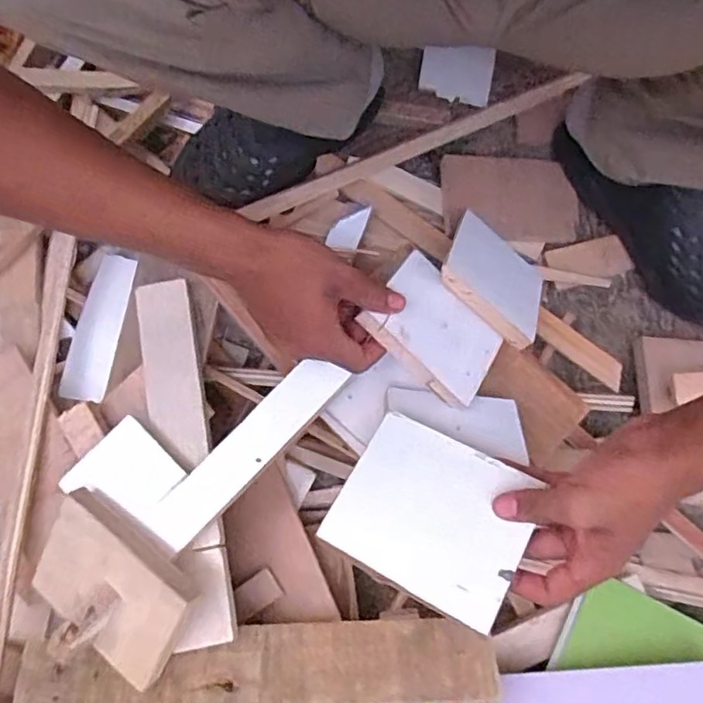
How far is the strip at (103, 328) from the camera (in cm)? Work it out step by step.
Endpoints: (116, 254), (79, 401)
Actual size ≈ 15.2 cm
Size in pixels = √((116 − 79)² + (401 − 254)²) = 152 px
Focal length ≈ 600 px
Depth = focal length × actual size ÷ size in pixels = 600 × 15.2 ÷ 152 = 60.0 cm
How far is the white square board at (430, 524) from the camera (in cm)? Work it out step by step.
Endpoints: (348, 477), (519, 563)
Actual size ≈ 13.3 cm
Size in pixels = √((519 − 348)² + (563 − 477)²) = 191 px
Depth = focal length × actual size ÷ size in pixels = 600 × 13.3 ÷ 191 = 41.8 cm
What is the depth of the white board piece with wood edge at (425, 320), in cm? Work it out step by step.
Endpoints: (388, 282), (484, 378)
Actual size ≈ 11.4 cm
Size in pixels = √((484 − 388)² + (378 − 282)²) = 136 px
Depth = focal length × actual size ÷ size in pixels = 600 × 11.4 ÷ 136 = 50.3 cm
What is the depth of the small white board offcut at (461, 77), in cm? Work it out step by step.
Endpoints: (419, 75), (493, 75)
Actual size ≈ 8.4 cm
Size in pixels = 493 − 419 = 74 px
Depth = focal length × actual size ÷ size in pixels = 600 × 8.4 ÷ 74 = 68.1 cm
